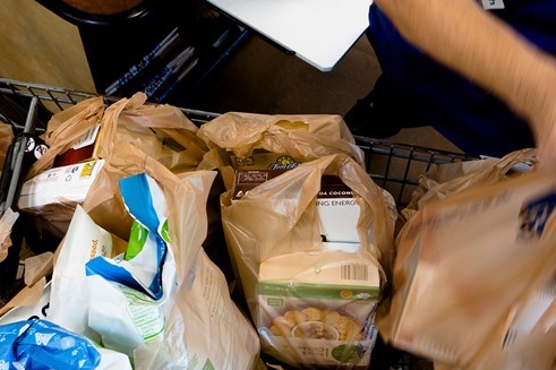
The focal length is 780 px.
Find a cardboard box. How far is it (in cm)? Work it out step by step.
Position in the image: (59, 185)
Endpoints: (17, 201), (104, 162)
Span in the image = √((104 − 17)² + (201 − 162)²) = 95 px
Actual span ≈ 13.0 cm
Distance from the camera = focal length × actual span ÷ span in the image = 780 × 13.0 ÷ 95 = 106.7 cm
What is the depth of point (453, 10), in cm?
74.2
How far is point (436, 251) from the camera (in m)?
0.854
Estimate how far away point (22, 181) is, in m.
1.115
